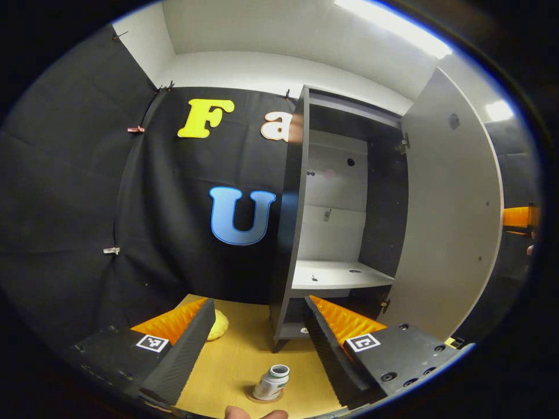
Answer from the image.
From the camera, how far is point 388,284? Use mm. 461 millimeters.
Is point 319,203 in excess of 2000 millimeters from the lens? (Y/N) N.
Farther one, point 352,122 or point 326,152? point 326,152
